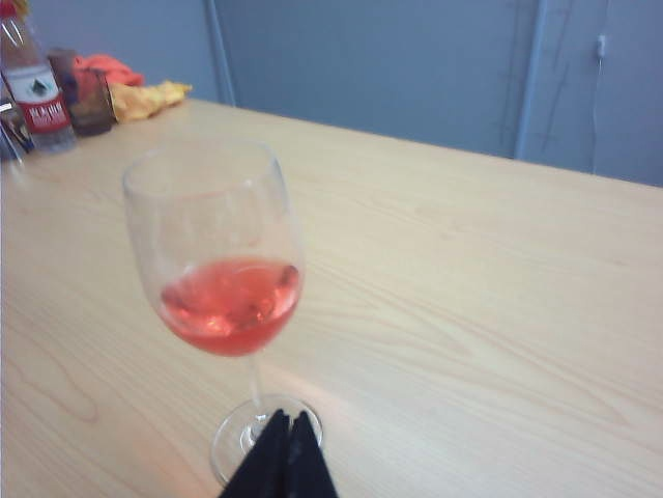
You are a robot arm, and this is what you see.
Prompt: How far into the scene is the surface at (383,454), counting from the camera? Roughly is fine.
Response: About 0.31 m.

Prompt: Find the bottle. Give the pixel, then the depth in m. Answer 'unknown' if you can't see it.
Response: (33,93), 0.74 m

